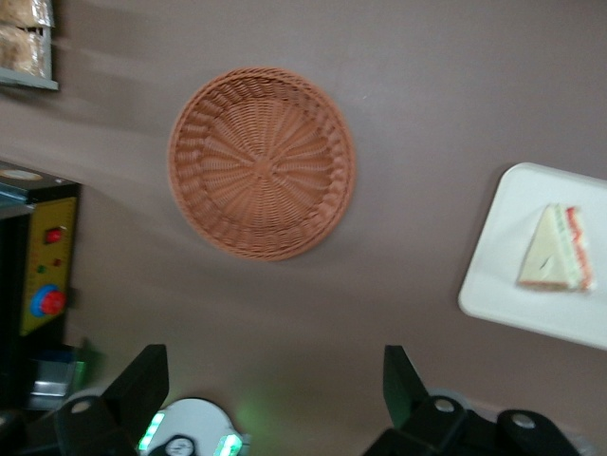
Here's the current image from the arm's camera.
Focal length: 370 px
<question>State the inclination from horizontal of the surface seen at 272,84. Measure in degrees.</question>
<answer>59</answer>
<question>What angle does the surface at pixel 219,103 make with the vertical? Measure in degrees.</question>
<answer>36</answer>
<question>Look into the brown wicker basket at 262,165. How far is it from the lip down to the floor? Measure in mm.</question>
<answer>46</answer>
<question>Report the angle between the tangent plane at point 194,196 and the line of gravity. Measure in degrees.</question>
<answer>37</answer>
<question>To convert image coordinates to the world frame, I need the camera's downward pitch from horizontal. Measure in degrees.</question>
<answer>77</answer>
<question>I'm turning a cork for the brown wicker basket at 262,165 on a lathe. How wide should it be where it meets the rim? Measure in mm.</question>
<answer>277</answer>
